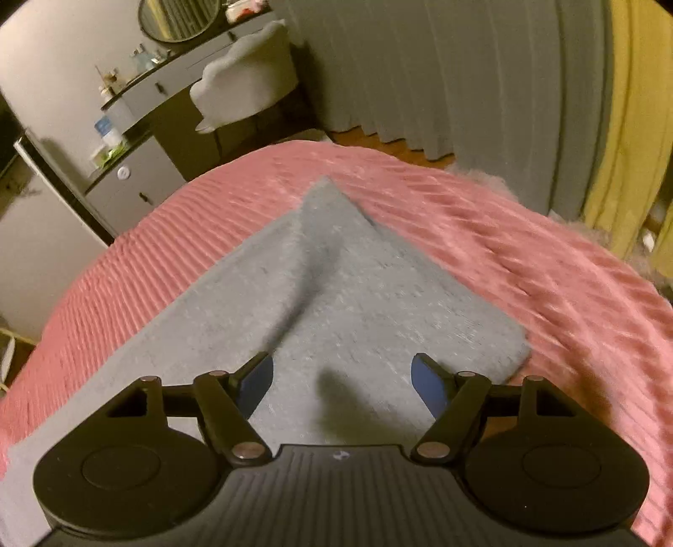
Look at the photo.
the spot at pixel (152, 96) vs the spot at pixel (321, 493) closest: The spot at pixel (321, 493)
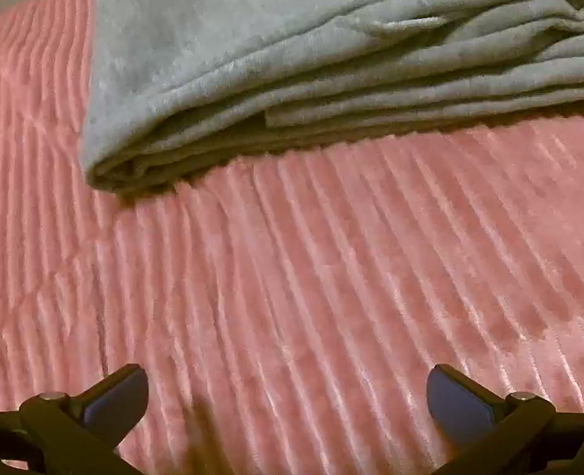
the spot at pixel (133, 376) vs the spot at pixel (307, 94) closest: The spot at pixel (133, 376)
